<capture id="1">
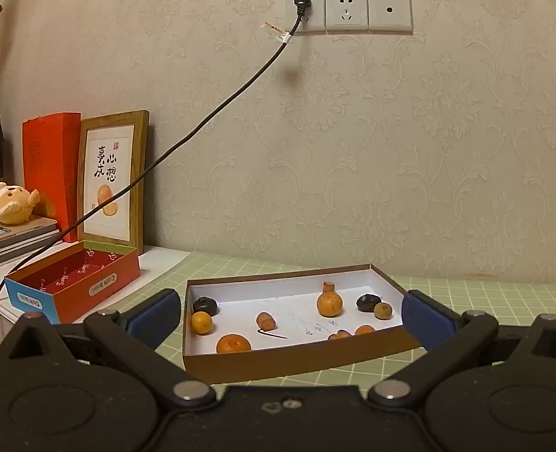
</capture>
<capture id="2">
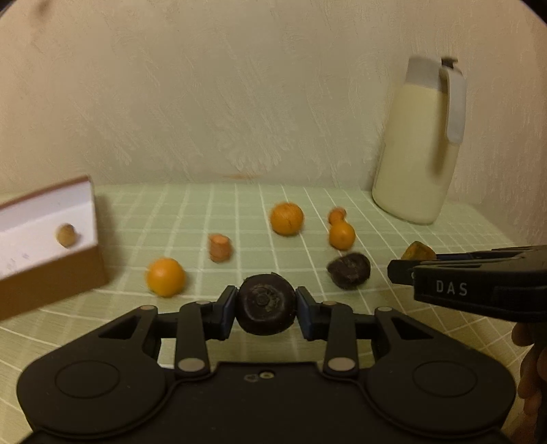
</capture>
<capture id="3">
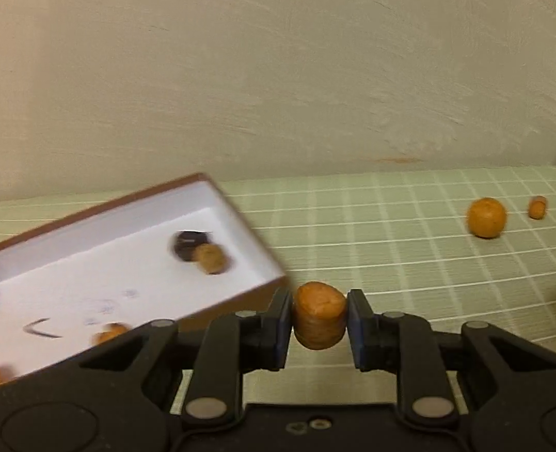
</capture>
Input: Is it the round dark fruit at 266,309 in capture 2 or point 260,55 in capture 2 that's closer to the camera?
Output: round dark fruit at 266,309 in capture 2
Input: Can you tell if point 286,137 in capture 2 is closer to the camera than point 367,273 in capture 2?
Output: No.
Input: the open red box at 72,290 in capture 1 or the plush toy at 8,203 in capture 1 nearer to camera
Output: open red box
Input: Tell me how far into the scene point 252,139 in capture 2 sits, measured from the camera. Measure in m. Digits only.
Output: 0.410
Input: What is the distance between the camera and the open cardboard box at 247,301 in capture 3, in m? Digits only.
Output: 0.250
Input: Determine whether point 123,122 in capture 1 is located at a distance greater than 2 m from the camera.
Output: No.
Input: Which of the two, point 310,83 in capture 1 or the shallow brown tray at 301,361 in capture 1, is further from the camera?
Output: point 310,83 in capture 1
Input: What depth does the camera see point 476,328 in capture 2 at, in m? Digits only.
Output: 0.189
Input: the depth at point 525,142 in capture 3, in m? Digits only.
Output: 0.451
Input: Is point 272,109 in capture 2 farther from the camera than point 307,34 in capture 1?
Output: No.
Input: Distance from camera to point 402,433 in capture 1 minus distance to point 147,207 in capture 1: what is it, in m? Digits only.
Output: -0.809
